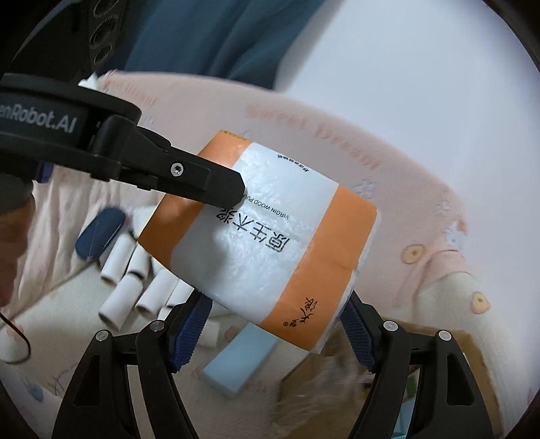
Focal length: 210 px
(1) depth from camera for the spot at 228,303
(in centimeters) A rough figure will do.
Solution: 9 cm
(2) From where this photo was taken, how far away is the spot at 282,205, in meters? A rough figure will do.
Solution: 0.10 m
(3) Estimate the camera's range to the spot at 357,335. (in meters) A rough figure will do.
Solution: 0.07 m
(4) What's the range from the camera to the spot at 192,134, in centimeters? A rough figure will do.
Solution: 41 cm
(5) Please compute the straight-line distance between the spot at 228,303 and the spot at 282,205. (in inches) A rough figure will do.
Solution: 2 in
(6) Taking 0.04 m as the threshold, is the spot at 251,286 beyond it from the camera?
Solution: Yep
